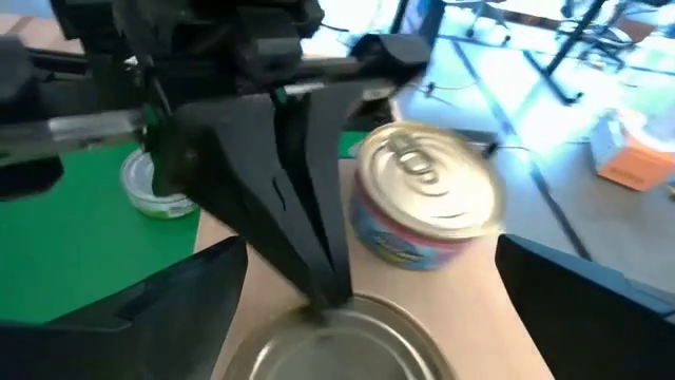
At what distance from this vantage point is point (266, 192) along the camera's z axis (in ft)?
0.371

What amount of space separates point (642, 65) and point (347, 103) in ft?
14.317

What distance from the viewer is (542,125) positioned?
7.458 feet

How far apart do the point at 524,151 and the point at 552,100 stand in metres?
0.773

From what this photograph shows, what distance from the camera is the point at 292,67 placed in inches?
5.10

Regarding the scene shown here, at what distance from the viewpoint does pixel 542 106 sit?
7.997ft

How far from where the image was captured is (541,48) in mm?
3030

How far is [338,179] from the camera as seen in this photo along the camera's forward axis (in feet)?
0.431

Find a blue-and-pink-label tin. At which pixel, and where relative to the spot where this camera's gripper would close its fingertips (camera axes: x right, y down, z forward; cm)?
(427, 201), offset (3.4, -1.3, 7.3)

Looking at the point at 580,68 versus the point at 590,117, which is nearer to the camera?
the point at 590,117

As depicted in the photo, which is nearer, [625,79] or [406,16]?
[406,16]

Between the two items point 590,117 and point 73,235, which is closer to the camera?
point 73,235

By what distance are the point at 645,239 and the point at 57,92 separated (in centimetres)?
236.1

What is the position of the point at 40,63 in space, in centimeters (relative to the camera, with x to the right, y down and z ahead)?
(-39.2, -16.4, 43.9)

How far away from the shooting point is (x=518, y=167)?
1.946 meters

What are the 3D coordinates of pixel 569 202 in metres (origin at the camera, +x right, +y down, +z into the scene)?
(1.208, 0.059, 1.833)

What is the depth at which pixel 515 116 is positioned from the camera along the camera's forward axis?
226.9cm

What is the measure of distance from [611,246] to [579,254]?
8.78 inches
